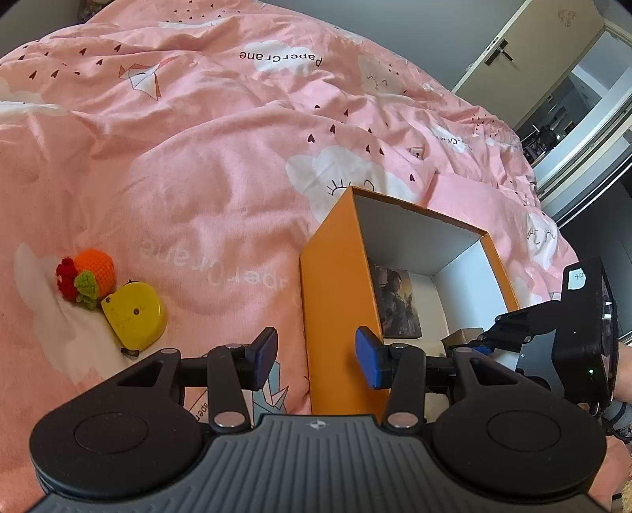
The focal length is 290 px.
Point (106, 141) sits 238mm from the camera.
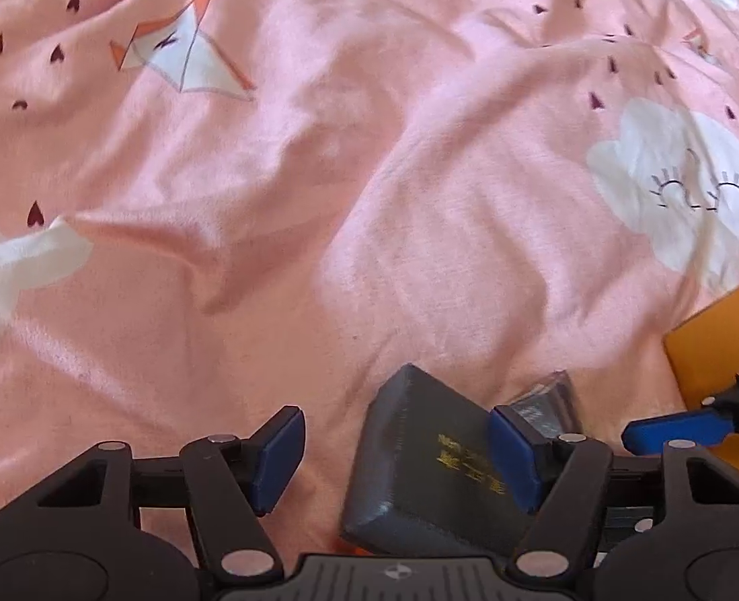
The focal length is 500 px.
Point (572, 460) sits 88mm from the camera.
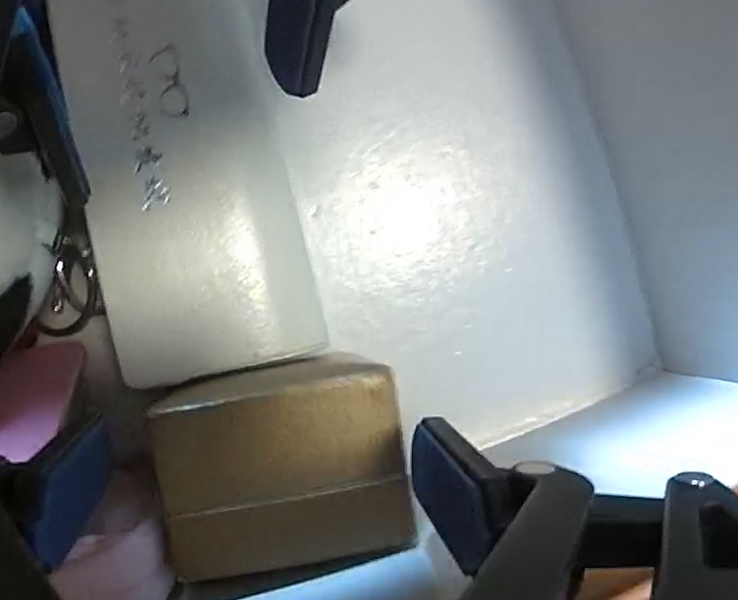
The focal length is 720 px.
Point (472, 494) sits 102mm from the camera.
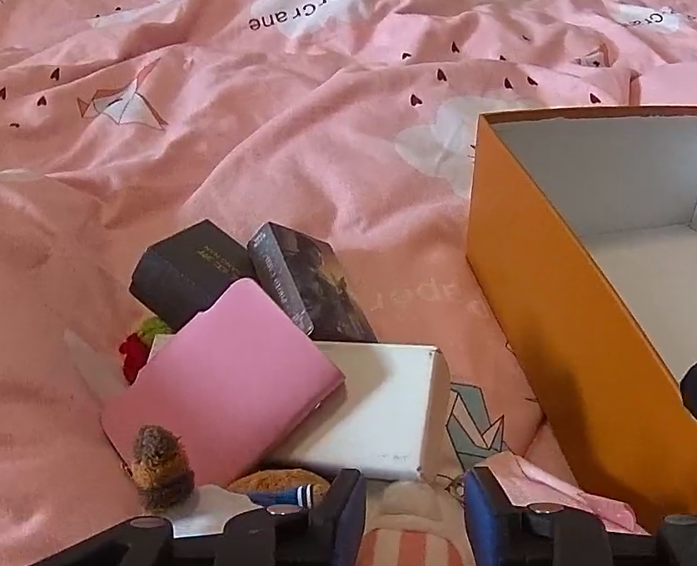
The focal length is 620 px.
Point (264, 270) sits 355mm from the camera.
